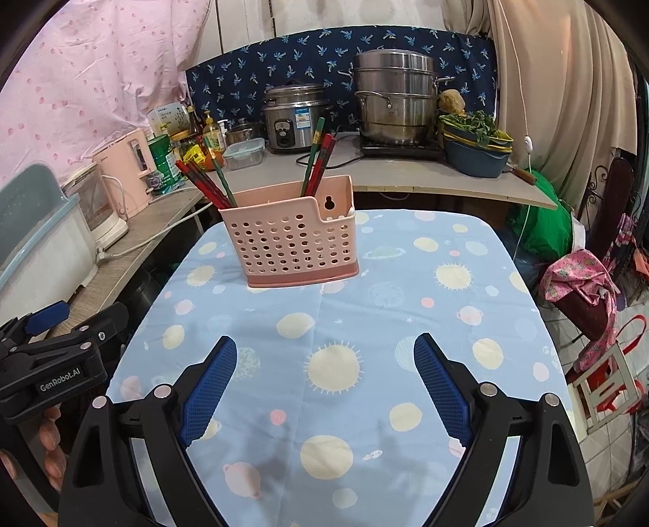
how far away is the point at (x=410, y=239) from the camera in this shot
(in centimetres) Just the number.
45.0
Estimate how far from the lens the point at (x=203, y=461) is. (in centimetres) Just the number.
19.9
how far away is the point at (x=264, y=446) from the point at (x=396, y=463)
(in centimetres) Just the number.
13.9
